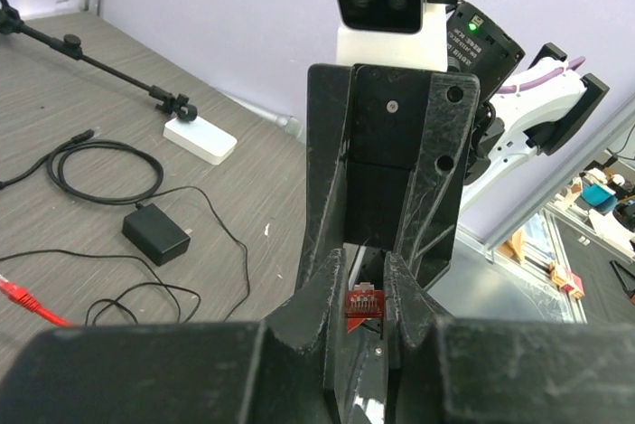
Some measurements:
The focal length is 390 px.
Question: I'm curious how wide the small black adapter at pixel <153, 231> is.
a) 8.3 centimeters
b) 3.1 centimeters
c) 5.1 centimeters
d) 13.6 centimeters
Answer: c

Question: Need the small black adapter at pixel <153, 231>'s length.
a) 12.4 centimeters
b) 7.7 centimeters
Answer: b

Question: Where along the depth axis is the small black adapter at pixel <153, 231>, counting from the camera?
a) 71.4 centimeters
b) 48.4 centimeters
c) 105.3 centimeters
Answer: b

